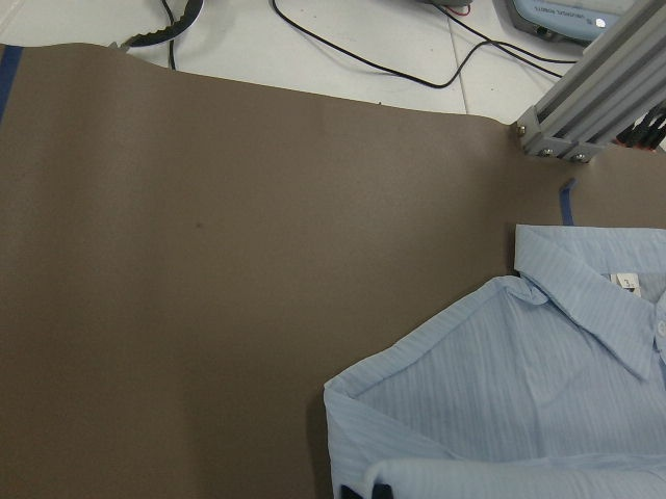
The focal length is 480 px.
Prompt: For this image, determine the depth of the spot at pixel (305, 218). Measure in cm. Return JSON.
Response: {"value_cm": 31}

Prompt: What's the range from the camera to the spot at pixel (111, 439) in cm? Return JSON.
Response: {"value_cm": 23}

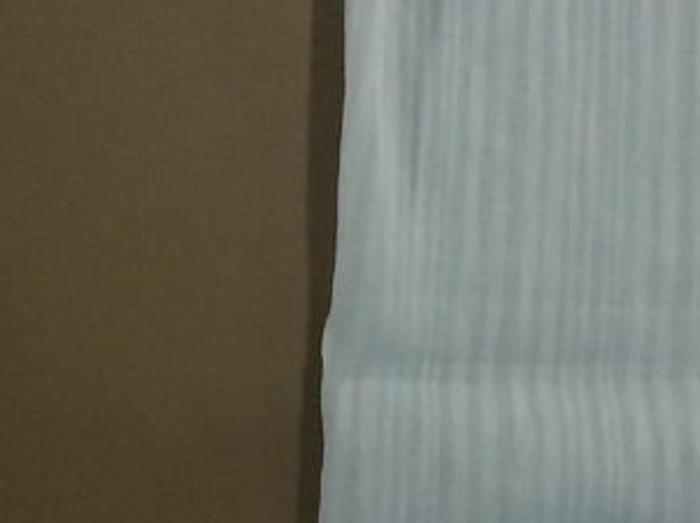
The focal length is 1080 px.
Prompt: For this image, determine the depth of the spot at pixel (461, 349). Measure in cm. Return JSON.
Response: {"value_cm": 20}

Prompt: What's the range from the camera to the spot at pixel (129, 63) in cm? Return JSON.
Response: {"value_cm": 20}

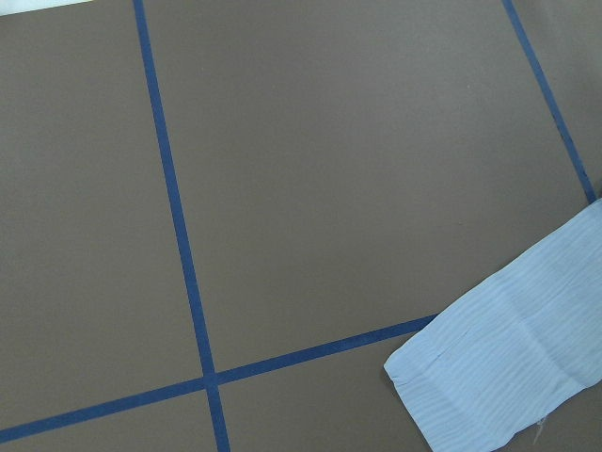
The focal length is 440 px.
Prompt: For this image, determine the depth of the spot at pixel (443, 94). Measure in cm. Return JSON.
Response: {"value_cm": 45}

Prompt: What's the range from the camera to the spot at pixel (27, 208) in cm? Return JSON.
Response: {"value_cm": 40}

